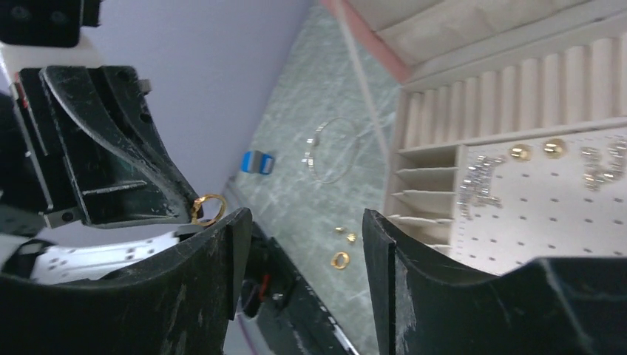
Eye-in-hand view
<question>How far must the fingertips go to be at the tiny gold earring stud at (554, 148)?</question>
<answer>Distance is 0.166 m.</answer>
